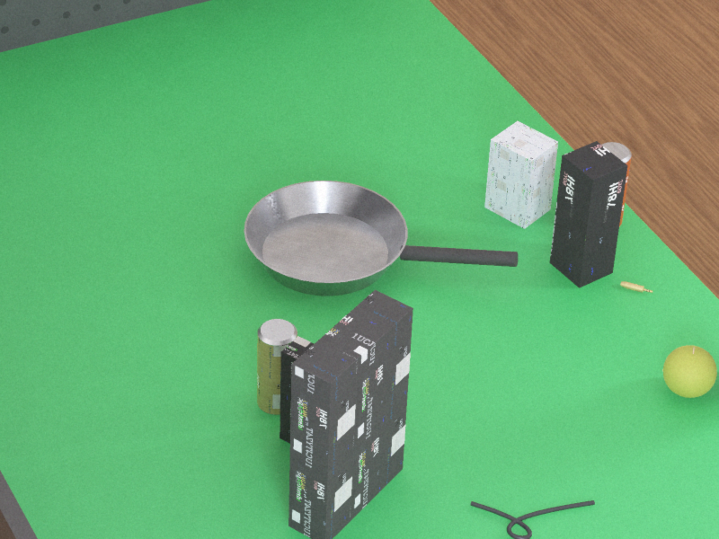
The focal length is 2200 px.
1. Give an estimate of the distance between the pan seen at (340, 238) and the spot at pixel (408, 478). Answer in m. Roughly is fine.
0.5 m.
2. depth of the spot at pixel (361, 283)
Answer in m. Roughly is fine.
3.2 m.
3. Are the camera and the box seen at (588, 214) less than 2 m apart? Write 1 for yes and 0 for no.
0
